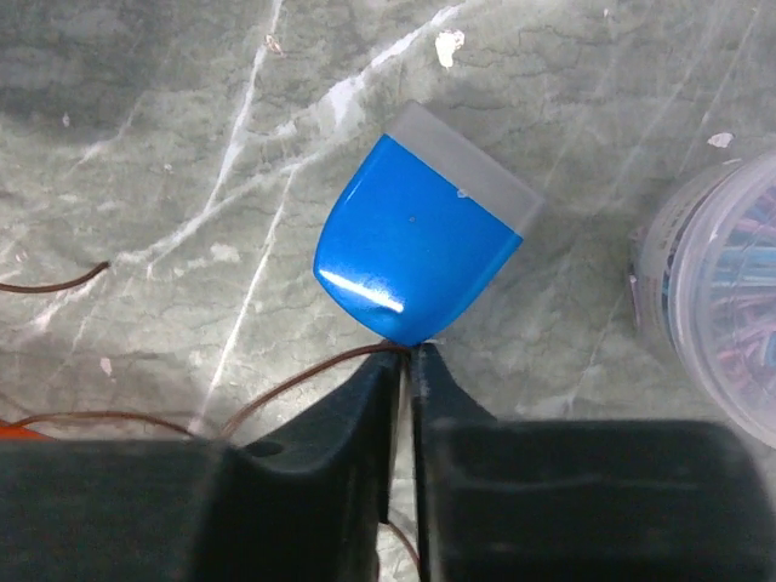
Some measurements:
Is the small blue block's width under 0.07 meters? Yes.
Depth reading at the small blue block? 0.127 meters.
